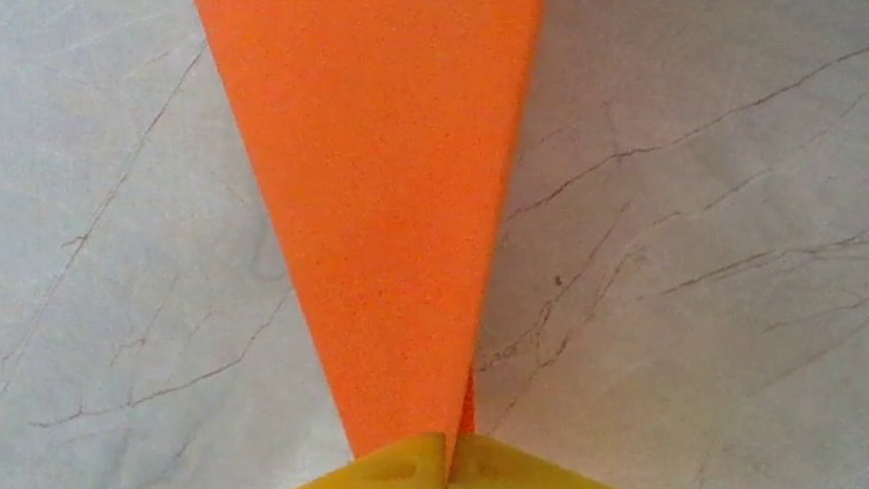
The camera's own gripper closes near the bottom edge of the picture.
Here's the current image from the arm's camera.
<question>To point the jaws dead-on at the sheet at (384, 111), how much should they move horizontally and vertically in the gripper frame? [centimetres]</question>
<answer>1.1 cm left; 3.7 cm up</answer>
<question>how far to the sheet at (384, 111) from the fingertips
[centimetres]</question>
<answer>6.0 cm</answer>
